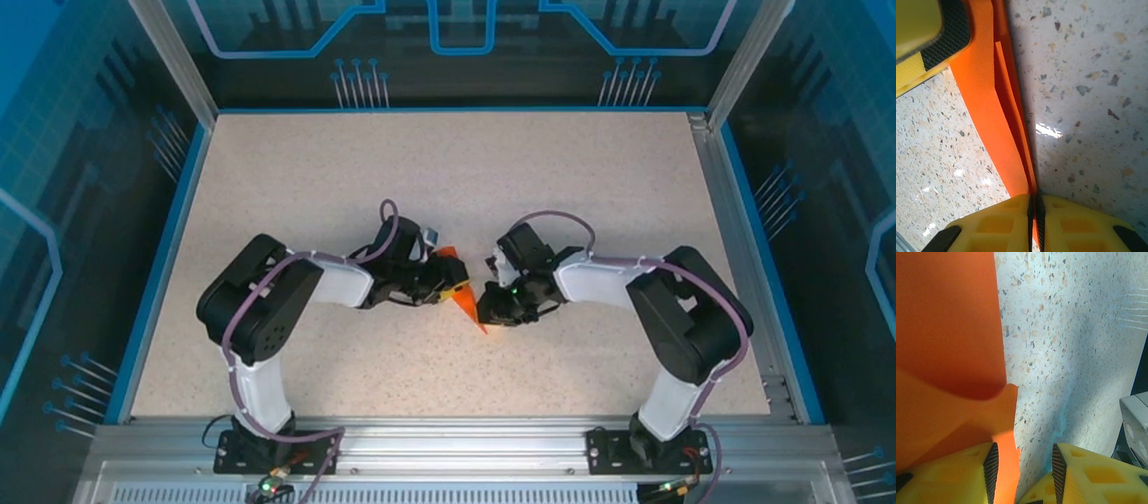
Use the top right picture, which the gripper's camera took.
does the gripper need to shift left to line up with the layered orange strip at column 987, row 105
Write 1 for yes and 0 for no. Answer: 1
